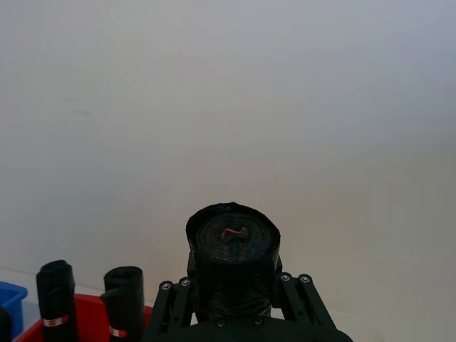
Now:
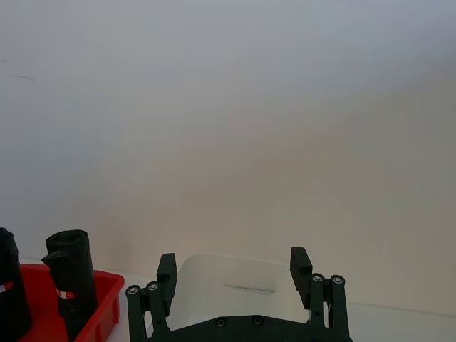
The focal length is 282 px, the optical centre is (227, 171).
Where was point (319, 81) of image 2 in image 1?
[380, 120]
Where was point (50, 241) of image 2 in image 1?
[108, 278]
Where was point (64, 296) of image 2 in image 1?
[117, 334]
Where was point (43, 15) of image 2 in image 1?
[108, 58]
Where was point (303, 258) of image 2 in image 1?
on the gripper
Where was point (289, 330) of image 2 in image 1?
on the gripper
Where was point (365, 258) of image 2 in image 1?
[430, 309]
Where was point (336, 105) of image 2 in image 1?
[398, 145]
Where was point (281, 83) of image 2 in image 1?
[339, 121]
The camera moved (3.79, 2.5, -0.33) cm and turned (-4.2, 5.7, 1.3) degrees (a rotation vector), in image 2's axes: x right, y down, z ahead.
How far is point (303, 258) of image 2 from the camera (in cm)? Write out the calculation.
Match in image 1: it moves with the camera, so can't triangulate
Estimated depth ≈ 15.0 cm
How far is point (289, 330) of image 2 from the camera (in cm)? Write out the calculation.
Match in image 1: it moves with the camera, so can't triangulate
Estimated depth ≈ 10.6 cm
